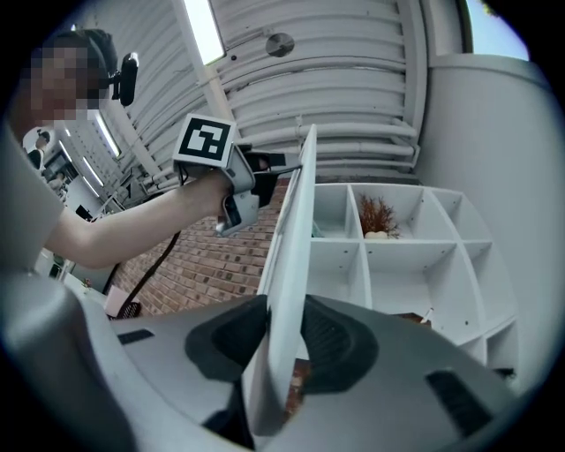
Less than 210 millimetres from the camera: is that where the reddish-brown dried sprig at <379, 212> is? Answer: No.
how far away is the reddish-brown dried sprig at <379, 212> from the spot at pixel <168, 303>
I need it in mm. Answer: 1331 millimetres.
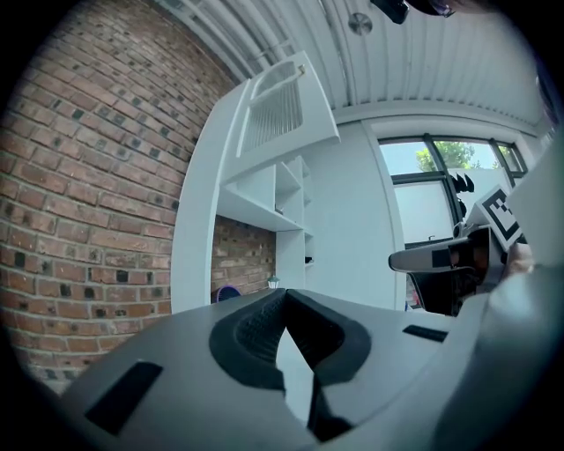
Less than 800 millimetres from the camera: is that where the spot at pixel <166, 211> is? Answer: Yes.
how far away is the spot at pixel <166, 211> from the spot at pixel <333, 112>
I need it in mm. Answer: 2089 millimetres.
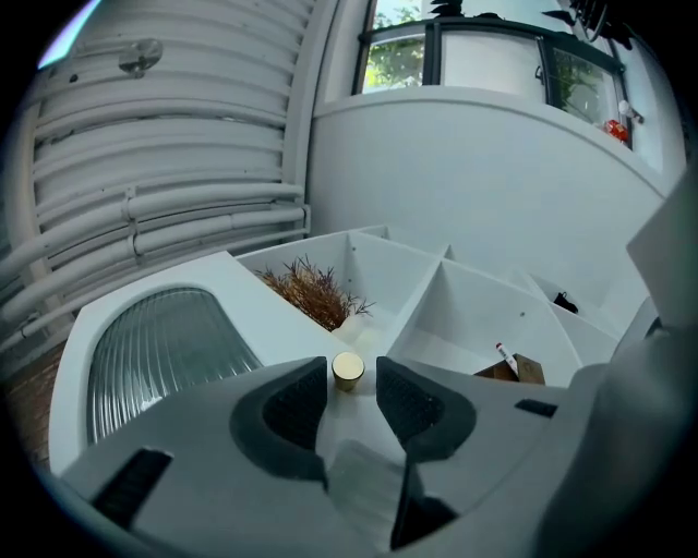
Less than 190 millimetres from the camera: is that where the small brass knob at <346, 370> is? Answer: Yes.
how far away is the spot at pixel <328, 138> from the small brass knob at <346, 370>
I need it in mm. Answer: 1383 millimetres.
